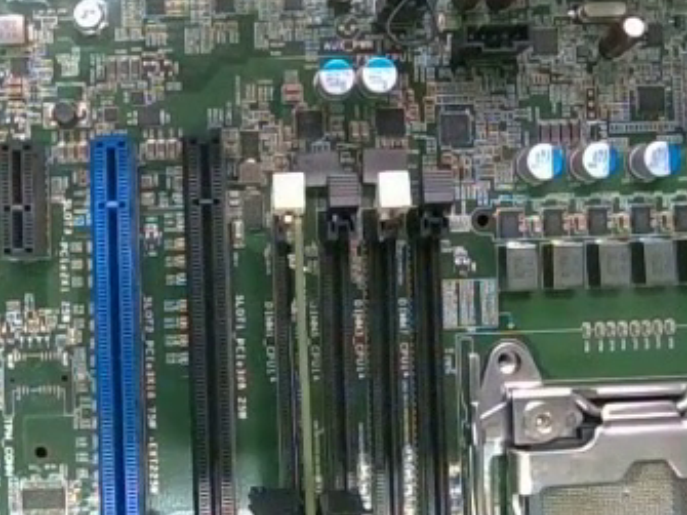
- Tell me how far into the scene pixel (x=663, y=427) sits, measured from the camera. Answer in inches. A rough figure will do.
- 7in
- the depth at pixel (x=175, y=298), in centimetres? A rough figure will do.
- 18cm
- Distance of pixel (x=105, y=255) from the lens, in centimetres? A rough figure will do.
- 17cm
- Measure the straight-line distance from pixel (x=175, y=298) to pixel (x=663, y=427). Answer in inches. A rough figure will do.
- 4in
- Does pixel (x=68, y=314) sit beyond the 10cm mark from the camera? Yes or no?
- yes
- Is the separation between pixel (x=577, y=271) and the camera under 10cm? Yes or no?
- no
